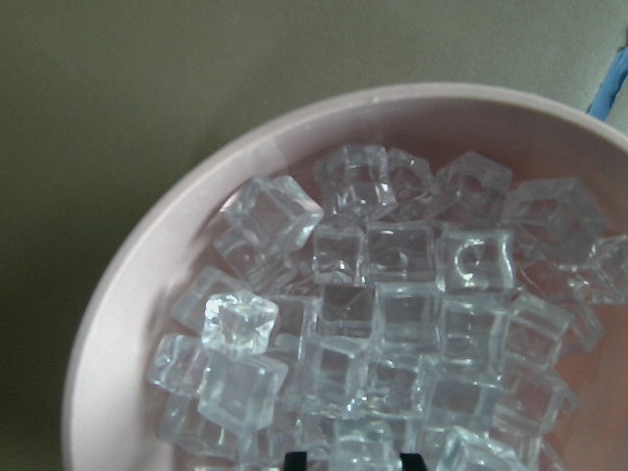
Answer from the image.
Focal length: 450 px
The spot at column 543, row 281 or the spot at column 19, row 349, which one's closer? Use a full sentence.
Of the spot at column 19, row 349 and the spot at column 543, row 281, the lower depth value goes to the spot at column 543, row 281.
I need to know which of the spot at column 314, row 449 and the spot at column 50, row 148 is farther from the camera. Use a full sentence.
Ranking the spot at column 314, row 449 and the spot at column 50, row 148 by depth, the farther comes out as the spot at column 50, row 148.
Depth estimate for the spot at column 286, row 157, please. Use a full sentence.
From where the picture was taken, the spot at column 286, row 157 is about 149mm away.
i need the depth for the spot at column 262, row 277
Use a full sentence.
The spot at column 262, row 277 appears at a camera distance of 164mm.
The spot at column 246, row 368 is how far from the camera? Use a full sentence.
In camera coordinates, the spot at column 246, row 368 has a depth of 159mm.
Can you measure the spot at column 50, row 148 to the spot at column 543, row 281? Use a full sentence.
The distance of the spot at column 50, row 148 from the spot at column 543, row 281 is about 214mm.
